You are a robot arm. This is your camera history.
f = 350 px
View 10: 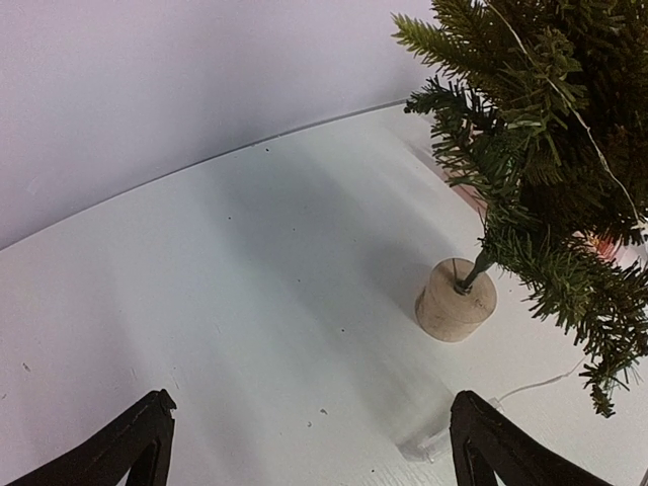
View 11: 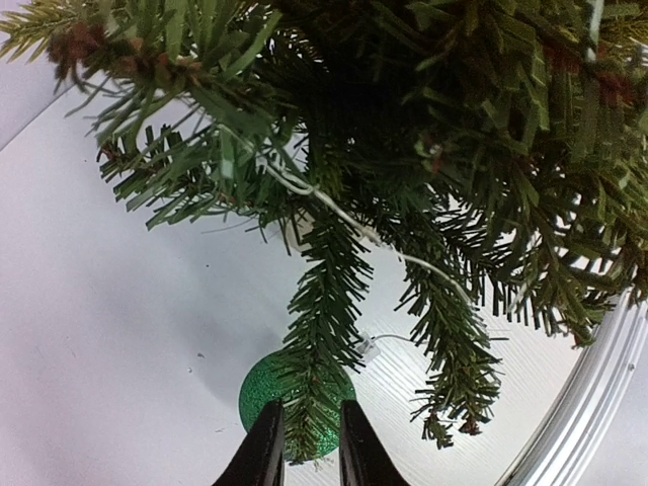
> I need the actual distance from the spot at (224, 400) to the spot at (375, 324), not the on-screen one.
15.7 cm
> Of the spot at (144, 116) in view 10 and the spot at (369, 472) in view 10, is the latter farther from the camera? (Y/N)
N
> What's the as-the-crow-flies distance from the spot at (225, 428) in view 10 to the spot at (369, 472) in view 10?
13.0 cm
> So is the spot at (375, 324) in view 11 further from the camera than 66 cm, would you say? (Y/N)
N
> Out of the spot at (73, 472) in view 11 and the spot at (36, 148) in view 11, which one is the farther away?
the spot at (36, 148) in view 11
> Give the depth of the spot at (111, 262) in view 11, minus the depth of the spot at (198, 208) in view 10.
-11.9 cm
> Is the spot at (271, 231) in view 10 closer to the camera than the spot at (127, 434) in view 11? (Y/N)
N
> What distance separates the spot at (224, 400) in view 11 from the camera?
28.0 cm
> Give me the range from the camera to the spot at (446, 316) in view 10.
30.2 cm
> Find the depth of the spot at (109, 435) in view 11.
25.3 cm
